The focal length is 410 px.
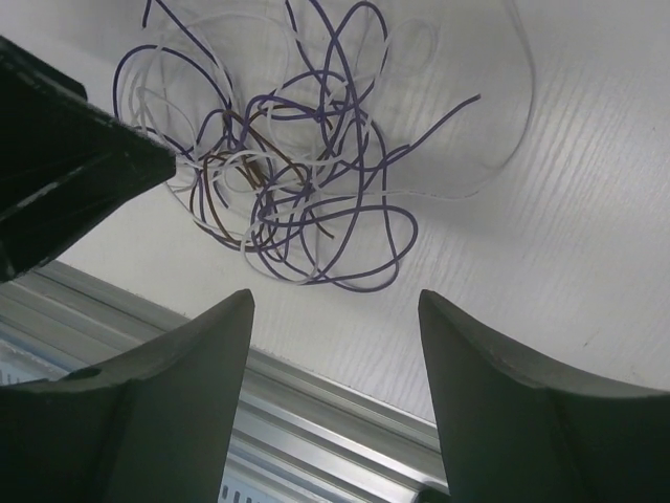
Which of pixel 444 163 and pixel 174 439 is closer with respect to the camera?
pixel 174 439

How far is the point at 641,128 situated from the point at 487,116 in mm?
63

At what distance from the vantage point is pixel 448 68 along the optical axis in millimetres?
188

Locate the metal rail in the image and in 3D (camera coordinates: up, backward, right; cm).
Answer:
(314,419), at (-11.3, -28.4, -1.5)

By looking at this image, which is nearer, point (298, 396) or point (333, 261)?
point (333, 261)

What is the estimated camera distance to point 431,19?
184 millimetres

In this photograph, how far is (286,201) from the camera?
0.769 ft

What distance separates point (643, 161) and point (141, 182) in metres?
0.214

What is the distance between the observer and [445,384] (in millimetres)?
114

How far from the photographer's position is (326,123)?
0.213 m

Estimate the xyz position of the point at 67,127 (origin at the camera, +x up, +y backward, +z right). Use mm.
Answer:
(42, -130, -86)

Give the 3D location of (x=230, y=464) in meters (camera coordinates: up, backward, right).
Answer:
(-0.165, -0.323, -0.084)

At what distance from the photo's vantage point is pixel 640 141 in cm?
17.5

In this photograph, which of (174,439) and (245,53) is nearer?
(174,439)

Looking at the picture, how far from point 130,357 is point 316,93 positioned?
0.165 m

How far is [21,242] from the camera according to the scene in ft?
0.431

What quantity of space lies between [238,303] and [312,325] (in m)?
0.131

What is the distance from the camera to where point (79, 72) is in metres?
0.250
